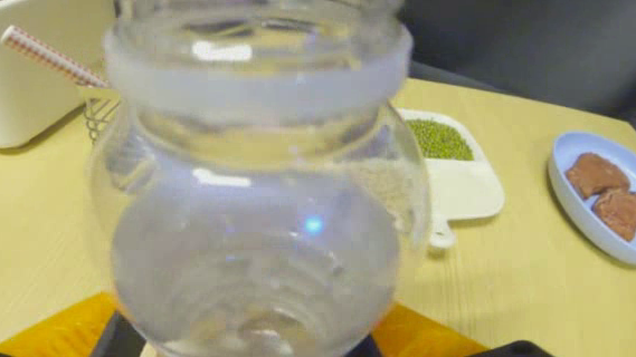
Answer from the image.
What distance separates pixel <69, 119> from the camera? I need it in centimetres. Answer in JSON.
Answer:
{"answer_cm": 32.9}
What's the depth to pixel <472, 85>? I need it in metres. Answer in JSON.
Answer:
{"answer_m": 0.546}
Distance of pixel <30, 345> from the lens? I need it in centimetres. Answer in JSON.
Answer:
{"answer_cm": 7.4}
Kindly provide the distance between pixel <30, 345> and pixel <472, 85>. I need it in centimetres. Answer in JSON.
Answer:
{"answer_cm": 62.5}
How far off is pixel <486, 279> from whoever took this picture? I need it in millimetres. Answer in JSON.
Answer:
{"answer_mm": 210}
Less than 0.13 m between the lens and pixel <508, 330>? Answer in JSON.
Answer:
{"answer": false}
